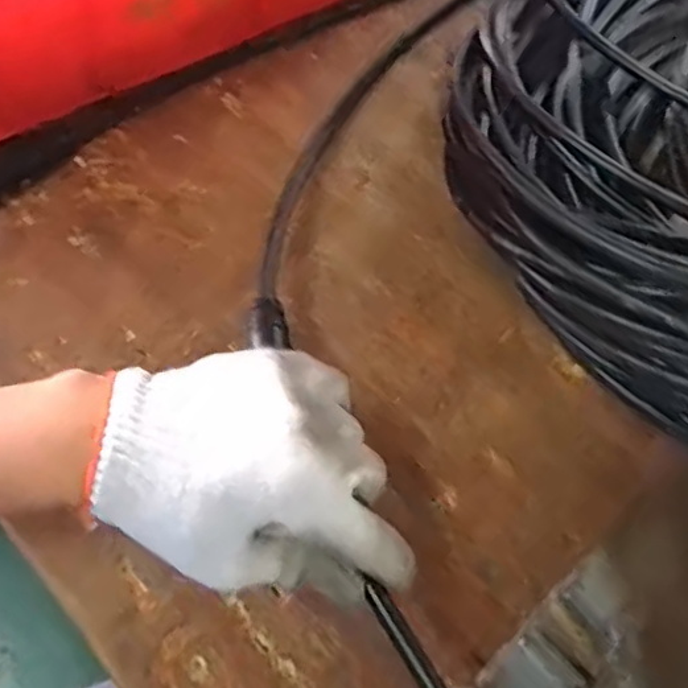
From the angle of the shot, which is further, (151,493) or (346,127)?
(346,127)

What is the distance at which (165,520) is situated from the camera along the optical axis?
332 mm

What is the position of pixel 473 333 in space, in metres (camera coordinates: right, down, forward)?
(0.080, -0.008, 0.503)

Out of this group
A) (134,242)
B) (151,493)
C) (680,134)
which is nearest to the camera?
(151,493)

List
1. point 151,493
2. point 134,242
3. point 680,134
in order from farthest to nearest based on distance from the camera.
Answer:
point 680,134 > point 134,242 > point 151,493

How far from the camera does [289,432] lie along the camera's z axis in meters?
0.345

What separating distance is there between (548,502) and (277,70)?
14.13 inches

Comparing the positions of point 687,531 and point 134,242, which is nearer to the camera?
point 687,531

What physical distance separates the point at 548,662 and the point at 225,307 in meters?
0.257

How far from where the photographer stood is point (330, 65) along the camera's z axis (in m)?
0.595

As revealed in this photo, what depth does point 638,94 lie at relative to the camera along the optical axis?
1.864 feet

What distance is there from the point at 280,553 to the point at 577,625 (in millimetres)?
162

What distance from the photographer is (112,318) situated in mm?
484

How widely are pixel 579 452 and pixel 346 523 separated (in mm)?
181

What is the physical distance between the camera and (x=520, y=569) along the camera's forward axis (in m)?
0.448

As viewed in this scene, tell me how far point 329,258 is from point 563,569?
8.73 inches

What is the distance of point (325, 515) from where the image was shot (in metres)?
0.349

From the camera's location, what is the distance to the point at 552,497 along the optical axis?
0.466m

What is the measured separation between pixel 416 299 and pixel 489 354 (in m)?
0.056

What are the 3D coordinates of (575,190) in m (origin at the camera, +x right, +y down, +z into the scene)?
(0.148, -0.100, 0.512)

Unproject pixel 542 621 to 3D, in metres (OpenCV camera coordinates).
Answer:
(0.097, 0.135, 0.425)

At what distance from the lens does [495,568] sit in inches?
17.67

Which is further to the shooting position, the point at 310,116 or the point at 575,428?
the point at 310,116
